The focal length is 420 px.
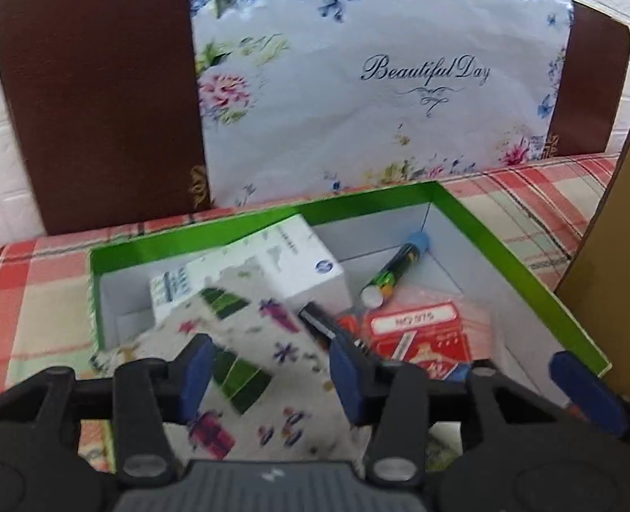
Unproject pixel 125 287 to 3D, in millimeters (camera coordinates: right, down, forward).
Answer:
(-128, 22, 267)

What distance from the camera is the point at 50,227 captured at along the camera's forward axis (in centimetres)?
35.1

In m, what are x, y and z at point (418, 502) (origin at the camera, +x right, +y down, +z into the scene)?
(0.016, 0.036, 0.054)

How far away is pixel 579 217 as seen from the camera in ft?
1.429

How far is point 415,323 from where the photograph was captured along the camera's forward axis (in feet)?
0.775

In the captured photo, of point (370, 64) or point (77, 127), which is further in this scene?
point (370, 64)

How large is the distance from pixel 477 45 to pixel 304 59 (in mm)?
200

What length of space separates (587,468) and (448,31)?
418mm

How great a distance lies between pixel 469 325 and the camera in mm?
266

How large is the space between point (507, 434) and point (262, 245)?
0.220 metres

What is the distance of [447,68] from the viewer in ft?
1.302

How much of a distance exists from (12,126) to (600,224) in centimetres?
46.3

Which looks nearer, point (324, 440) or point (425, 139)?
point (324, 440)

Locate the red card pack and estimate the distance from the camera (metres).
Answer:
[417,339], 0.231 metres

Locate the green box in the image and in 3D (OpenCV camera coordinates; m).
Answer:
[503, 254], at (0.137, -0.001, 0.286)

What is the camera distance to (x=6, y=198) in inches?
12.88

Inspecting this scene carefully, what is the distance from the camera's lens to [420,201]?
34.5 centimetres

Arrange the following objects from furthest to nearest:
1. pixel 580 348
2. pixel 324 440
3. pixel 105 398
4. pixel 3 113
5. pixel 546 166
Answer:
pixel 546 166
pixel 3 113
pixel 580 348
pixel 324 440
pixel 105 398

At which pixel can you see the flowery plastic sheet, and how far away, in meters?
[366, 107], 0.395 meters

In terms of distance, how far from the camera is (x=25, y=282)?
30.1 centimetres
